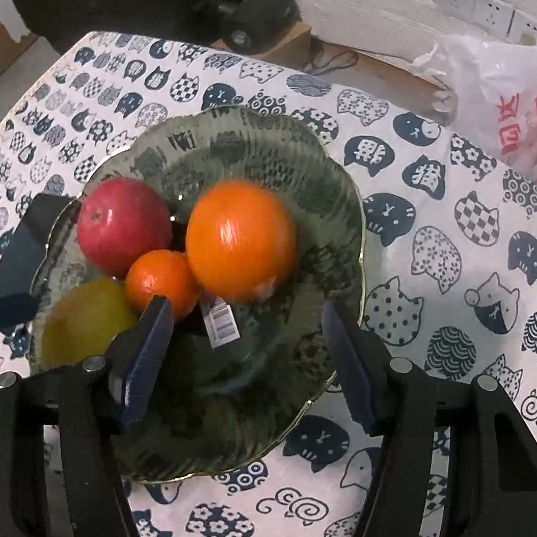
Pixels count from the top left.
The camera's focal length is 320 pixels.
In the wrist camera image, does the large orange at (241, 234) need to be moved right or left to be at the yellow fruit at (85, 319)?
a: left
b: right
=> a
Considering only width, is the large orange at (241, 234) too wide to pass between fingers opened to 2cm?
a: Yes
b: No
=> a
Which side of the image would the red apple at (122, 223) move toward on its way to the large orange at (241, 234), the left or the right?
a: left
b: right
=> b
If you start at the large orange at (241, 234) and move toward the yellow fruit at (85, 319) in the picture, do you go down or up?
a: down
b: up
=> a
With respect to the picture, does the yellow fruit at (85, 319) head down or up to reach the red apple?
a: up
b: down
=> a
